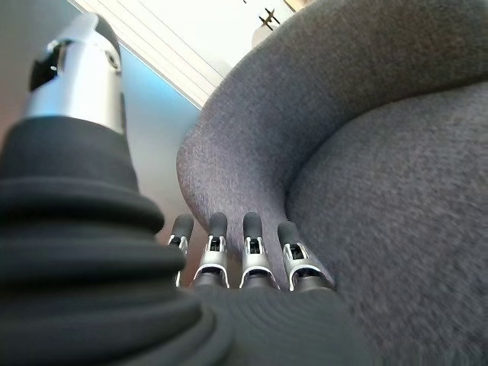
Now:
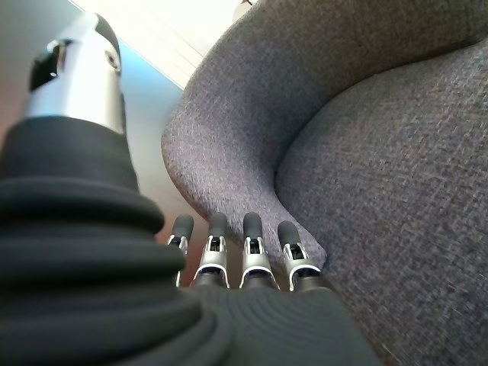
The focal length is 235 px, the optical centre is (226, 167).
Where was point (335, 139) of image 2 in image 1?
[347, 164]
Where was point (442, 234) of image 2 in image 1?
[452, 272]
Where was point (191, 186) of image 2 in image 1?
[202, 206]
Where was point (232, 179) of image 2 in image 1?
[243, 201]
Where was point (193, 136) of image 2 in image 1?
[207, 156]
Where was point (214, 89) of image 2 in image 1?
[230, 111]
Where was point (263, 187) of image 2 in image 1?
[273, 209]
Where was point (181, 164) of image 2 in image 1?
[194, 183]
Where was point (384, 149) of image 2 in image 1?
[397, 179]
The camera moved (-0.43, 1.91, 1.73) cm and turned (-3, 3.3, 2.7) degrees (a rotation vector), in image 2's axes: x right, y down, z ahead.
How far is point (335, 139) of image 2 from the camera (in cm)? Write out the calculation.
Same point in image 1: (347, 164)
Lens distortion: small
With the camera's turn undone = (347, 164) rotated by (3, -3.3, -2.7) degrees = (330, 147)
Disparity in y = 147 - 139 = 8 px, too small to triangulate
Estimated depth ≈ 62.5 cm
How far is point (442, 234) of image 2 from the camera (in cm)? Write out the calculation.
Same point in image 1: (452, 272)
Lens distortion: too large to triangulate
Estimated depth ≈ 32.7 cm
